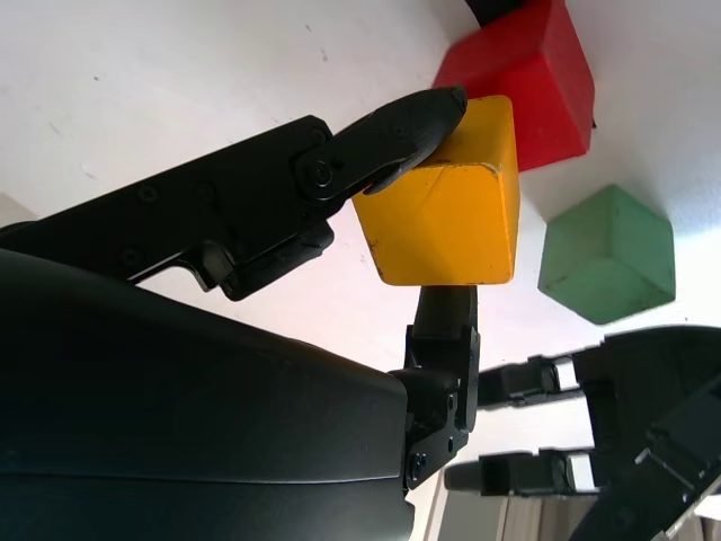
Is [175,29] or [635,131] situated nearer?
[635,131]

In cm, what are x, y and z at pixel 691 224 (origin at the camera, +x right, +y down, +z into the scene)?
(16.8, -2.4, 23.0)

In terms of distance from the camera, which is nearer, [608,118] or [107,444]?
[107,444]

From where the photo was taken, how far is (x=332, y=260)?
0.378 metres

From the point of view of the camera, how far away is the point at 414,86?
0.221m

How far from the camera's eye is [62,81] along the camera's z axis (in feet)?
1.035

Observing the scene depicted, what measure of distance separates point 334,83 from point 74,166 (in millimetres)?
309

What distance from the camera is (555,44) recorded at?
152mm

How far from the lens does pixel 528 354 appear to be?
400 mm

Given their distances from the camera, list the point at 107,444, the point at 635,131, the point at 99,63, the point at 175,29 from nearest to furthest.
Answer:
the point at 107,444
the point at 635,131
the point at 175,29
the point at 99,63

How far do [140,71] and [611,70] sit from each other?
269mm

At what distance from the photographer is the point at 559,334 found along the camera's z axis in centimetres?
36.0

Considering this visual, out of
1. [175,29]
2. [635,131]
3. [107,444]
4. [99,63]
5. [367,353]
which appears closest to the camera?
[107,444]

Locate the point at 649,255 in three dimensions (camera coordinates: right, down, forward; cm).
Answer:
(13.8, -0.8, 21.6)

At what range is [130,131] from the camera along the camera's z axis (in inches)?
13.18

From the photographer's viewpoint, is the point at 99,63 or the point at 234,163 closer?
the point at 234,163

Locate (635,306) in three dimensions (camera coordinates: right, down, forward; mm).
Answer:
(138, 18, 229)

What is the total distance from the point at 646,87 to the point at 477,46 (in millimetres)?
75

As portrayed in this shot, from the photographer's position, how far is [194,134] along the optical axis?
0.310m

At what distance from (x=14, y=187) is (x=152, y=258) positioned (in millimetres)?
569

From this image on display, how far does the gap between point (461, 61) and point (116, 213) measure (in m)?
0.149

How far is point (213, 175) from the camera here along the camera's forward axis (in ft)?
0.264

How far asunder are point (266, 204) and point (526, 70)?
11.0cm
